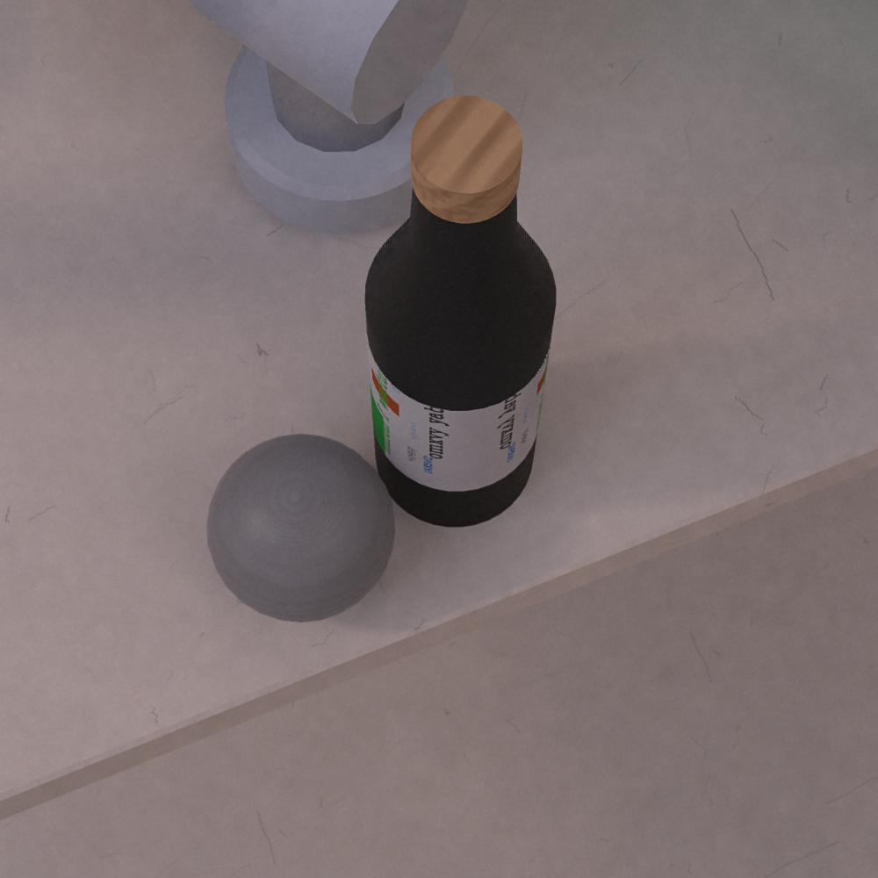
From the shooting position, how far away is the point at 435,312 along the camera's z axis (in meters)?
0.575

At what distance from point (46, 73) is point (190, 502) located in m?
0.198

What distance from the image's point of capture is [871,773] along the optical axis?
1464 millimetres

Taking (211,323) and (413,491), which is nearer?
(413,491)

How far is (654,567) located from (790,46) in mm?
767

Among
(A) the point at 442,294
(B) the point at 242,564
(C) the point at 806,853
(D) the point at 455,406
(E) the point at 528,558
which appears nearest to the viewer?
(A) the point at 442,294

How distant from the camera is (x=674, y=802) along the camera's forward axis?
4.772ft

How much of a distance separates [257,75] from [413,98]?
62 mm

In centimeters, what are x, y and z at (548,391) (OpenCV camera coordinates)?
(4.2, -1.8, 74.5)

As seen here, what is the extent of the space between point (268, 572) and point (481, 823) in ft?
2.721

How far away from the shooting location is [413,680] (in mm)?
1487

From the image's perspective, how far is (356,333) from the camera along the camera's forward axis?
2.471ft

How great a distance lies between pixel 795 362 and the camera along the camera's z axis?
29.52 inches

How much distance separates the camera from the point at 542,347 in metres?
0.606

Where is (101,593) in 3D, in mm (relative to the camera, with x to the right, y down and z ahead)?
(-124, 57, 714)

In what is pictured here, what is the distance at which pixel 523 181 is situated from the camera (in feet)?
2.552

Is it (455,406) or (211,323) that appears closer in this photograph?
(455,406)
